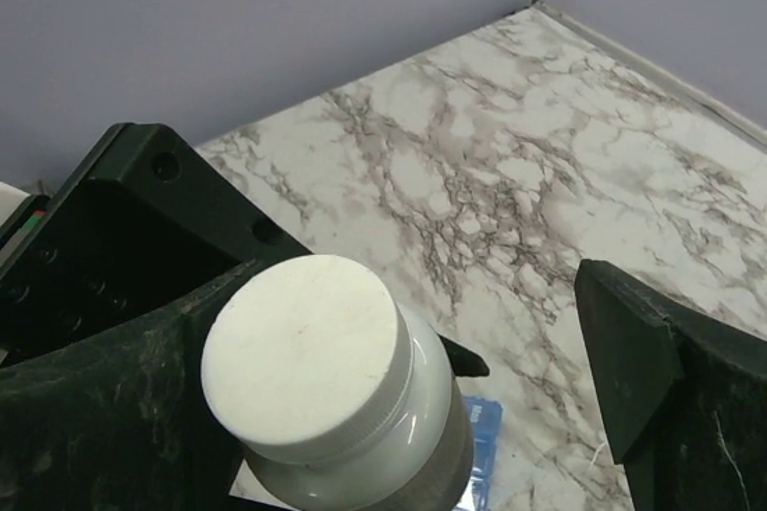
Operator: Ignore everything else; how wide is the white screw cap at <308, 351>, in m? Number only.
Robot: 0.038
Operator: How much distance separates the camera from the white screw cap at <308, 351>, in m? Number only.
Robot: 0.102
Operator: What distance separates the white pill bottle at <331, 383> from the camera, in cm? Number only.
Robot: 9.7
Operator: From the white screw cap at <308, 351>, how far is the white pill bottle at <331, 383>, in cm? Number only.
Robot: 0.8
